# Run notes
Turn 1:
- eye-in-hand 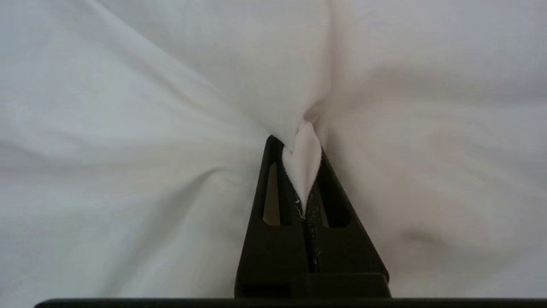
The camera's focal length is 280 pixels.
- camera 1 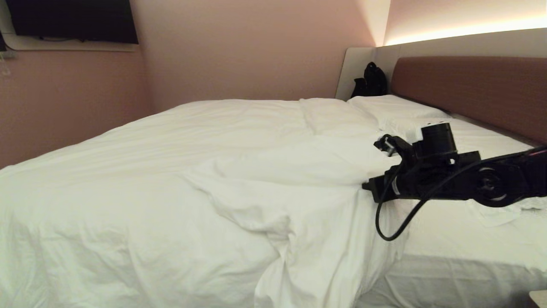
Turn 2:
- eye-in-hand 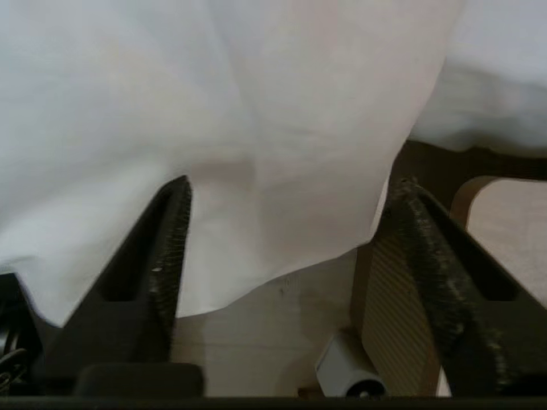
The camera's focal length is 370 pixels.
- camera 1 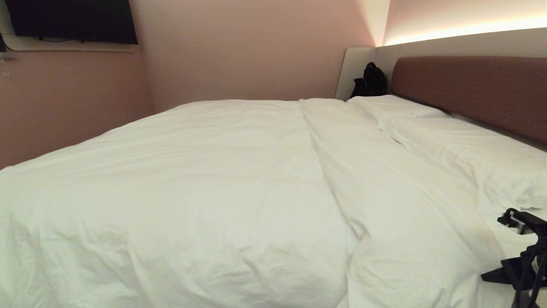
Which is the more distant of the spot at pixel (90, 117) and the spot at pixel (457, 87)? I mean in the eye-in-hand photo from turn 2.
the spot at pixel (457, 87)

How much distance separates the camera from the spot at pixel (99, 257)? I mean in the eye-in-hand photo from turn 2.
5.7 inches

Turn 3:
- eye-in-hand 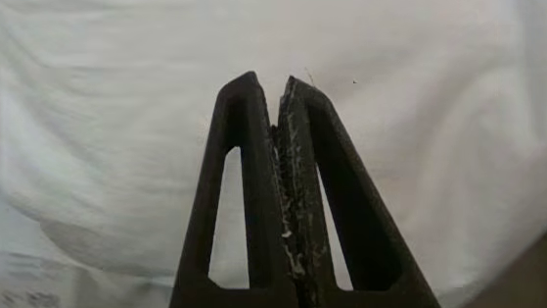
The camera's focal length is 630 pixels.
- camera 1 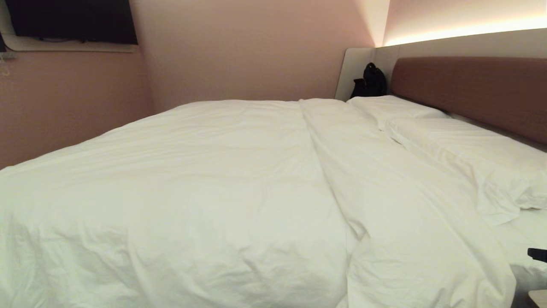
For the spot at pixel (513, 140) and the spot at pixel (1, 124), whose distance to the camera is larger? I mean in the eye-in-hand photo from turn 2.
the spot at pixel (513, 140)

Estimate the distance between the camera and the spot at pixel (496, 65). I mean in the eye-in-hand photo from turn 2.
6.4 inches

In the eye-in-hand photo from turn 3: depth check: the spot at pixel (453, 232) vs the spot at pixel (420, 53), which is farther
the spot at pixel (453, 232)

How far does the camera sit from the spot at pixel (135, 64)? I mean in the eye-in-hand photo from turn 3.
12.2 inches

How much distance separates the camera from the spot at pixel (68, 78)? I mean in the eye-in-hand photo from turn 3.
12.8 inches

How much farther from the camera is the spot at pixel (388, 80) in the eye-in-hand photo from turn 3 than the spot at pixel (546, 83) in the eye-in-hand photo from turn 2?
5.0 inches

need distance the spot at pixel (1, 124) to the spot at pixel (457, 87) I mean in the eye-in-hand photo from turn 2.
7.6 inches

